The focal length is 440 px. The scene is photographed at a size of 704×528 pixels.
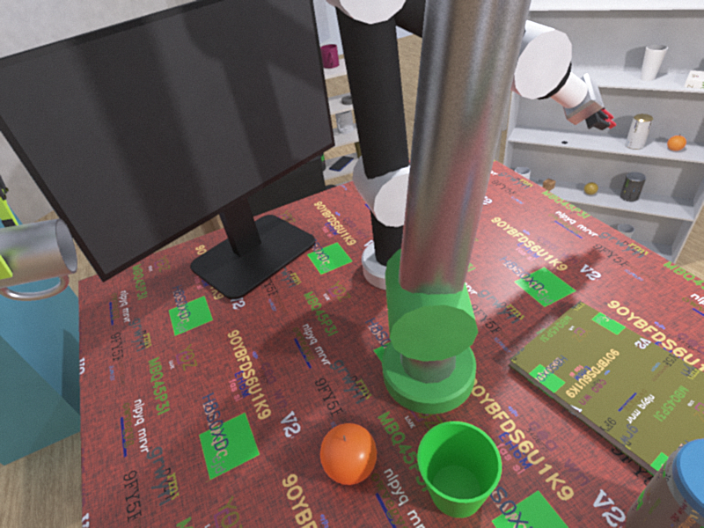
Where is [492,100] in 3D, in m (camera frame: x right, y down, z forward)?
(0.110, -0.128, 0.350)

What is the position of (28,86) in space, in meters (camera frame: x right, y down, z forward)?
(-0.388, -0.213, 0.534)

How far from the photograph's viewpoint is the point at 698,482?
37.1cm

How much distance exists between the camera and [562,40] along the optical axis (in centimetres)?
61.0

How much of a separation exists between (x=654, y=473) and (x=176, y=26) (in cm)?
83.7

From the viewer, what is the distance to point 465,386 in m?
0.592

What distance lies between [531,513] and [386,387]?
0.229m

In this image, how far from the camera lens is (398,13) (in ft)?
1.750

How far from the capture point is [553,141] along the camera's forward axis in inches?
74.64

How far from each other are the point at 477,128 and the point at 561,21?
173.8 cm

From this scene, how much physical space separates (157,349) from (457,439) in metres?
0.509

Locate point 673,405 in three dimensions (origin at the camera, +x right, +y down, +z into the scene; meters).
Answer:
(0.405, 0.178, 0.560)

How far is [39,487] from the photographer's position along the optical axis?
1.556 metres

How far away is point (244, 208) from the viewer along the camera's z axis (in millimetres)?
854

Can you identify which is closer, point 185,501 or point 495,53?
point 495,53

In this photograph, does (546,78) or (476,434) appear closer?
(476,434)

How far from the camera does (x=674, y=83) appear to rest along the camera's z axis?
5.230 feet

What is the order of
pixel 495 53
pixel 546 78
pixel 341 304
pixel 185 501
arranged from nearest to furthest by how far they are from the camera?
pixel 495 53
pixel 185 501
pixel 546 78
pixel 341 304

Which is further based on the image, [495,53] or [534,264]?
[534,264]

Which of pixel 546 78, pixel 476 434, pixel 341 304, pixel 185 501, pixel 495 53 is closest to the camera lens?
pixel 495 53

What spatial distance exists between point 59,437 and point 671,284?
6.488ft

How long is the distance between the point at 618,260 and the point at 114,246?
2.749 ft

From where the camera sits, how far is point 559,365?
0.621 metres
